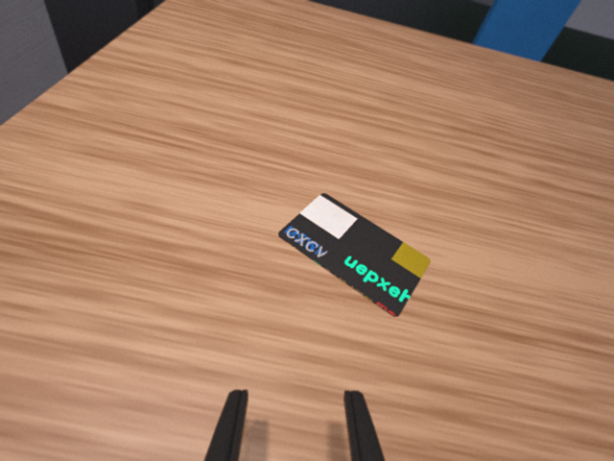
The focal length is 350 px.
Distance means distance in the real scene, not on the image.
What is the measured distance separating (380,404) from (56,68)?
0.762 m

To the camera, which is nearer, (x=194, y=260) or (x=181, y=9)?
(x=194, y=260)

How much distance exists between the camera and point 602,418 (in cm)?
18.1

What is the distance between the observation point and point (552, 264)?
0.248 m

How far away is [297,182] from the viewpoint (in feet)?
0.830

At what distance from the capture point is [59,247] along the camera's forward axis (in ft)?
0.608

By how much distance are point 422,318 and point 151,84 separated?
280 mm

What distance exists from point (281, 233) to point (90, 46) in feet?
6.964

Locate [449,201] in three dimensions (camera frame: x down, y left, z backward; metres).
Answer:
(-0.022, -0.109, -0.272)

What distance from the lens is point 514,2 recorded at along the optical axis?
1.772 m

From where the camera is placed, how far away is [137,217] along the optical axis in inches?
8.16

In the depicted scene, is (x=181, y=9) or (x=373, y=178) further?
(x=181, y=9)

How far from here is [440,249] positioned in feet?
0.777

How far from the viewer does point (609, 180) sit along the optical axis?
33.9 centimetres

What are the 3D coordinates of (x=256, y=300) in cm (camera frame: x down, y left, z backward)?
(3.7, 2.7, -18.7)

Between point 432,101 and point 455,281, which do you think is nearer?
point 455,281

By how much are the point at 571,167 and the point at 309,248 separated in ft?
0.955
